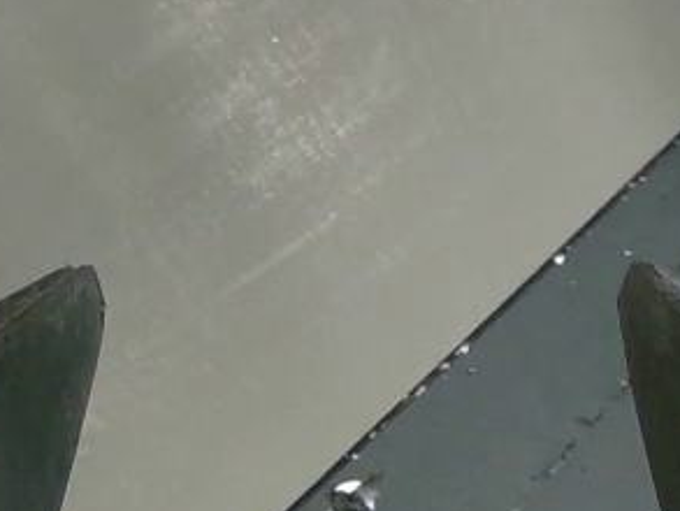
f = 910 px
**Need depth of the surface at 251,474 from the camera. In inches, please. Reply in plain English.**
The depth is 12.3 inches.

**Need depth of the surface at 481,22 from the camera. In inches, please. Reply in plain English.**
The depth is 13.1 inches.

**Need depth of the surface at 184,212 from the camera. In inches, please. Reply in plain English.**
The depth is 11.6 inches.

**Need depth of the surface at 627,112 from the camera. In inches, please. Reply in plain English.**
The depth is 14.3 inches.

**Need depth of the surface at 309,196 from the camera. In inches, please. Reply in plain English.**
The depth is 12.3 inches.

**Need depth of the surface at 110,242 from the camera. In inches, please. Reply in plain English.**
The depth is 11.3 inches.

